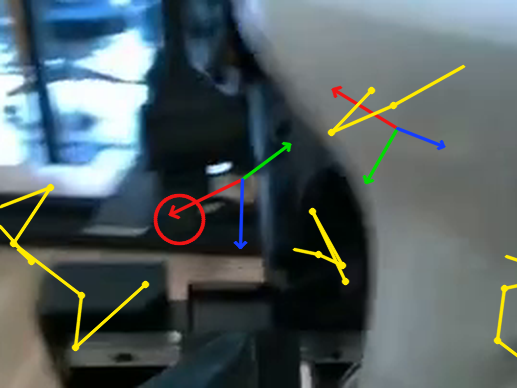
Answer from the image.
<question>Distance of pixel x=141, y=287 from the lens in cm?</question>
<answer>17.1 cm.</answer>
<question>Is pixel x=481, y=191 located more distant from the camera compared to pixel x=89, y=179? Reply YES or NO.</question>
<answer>NO.</answer>
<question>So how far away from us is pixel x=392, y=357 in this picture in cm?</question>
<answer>11.5 cm.</answer>
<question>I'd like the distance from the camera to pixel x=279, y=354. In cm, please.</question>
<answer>16.7 cm.</answer>
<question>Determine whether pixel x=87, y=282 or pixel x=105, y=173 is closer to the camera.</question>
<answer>Pixel x=87, y=282.</answer>
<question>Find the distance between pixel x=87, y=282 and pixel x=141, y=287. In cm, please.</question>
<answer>1.4 cm.</answer>
